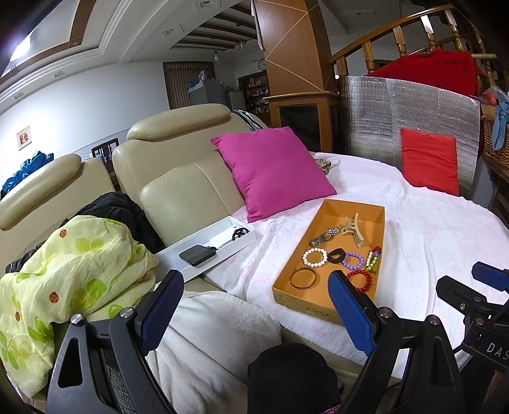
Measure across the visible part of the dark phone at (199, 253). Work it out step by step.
Real size ≈ 7.5 cm
Endpoints: (185, 261), (210, 248)
Size in the image = √((210 - 185)² + (261 - 248)²) = 28 px
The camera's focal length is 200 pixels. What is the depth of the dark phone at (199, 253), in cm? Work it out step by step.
Distance from the camera = focal length · real size / size in the image = 200 · 7.5 / 28 = 53.6 cm
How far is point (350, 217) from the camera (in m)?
0.573
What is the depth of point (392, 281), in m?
0.348
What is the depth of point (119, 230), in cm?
35.6
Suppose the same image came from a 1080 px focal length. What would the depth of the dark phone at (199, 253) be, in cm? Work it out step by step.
Distance from the camera = focal length · real size / size in the image = 1080 · 7.5 / 28 = 289.3 cm
